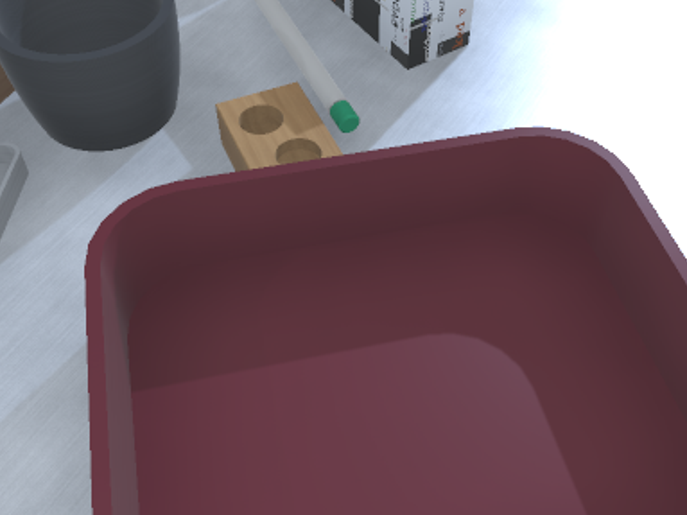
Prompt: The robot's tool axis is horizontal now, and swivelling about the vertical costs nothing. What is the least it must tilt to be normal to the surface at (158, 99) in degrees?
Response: 10

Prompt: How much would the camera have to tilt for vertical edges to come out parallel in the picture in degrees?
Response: 50

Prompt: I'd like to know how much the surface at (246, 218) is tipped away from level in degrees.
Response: 90

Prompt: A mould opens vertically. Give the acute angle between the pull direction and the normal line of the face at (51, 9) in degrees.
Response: 85

